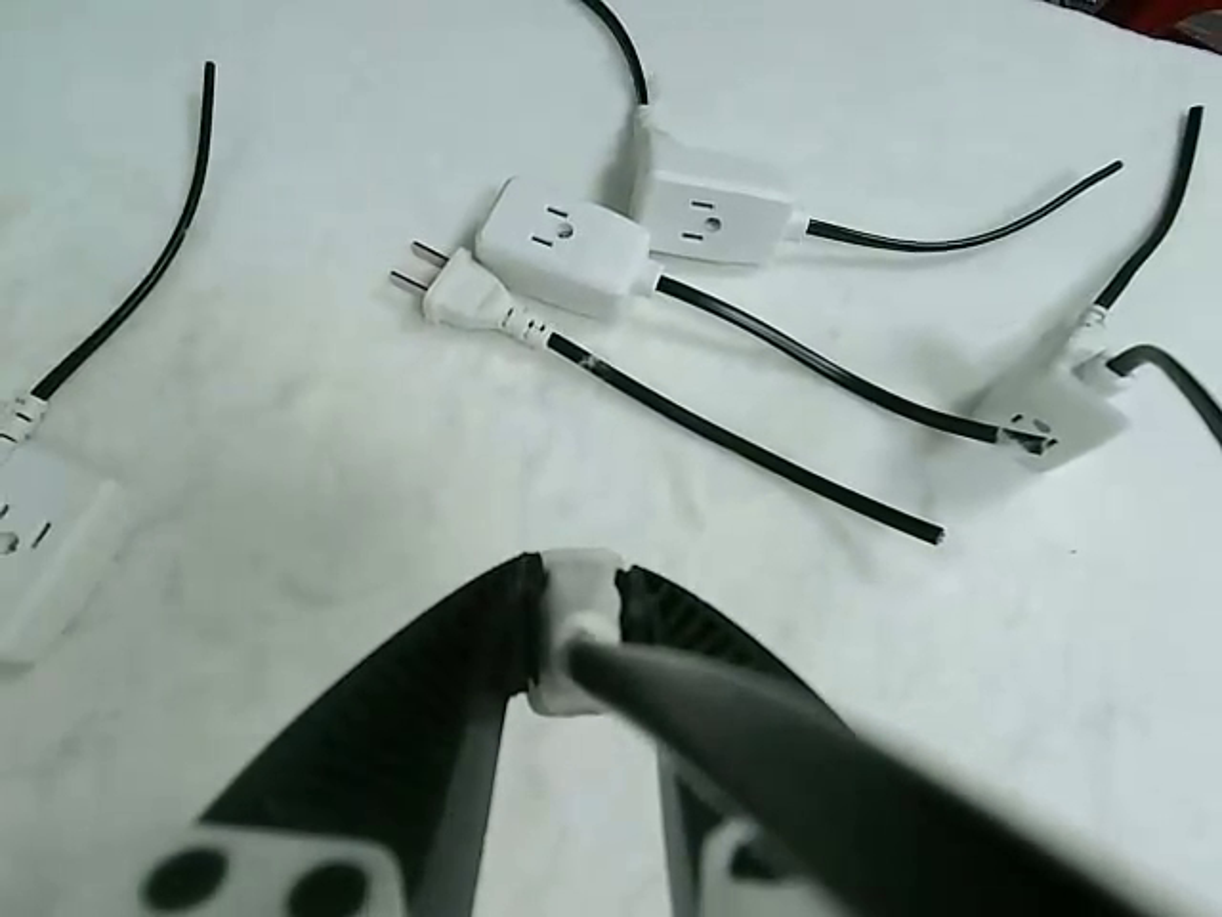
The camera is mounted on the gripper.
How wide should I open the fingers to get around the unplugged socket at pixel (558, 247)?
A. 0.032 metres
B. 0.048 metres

A. 0.032 metres

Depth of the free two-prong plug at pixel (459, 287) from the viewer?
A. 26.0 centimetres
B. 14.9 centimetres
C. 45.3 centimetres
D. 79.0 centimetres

A. 26.0 centimetres

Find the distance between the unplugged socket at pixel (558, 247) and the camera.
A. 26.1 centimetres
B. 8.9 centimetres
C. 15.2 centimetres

A. 26.1 centimetres

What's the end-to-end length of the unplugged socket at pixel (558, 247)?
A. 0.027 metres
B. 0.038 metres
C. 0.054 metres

C. 0.054 metres

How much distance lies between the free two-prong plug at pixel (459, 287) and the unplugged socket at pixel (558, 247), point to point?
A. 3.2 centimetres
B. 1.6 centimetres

A. 3.2 centimetres

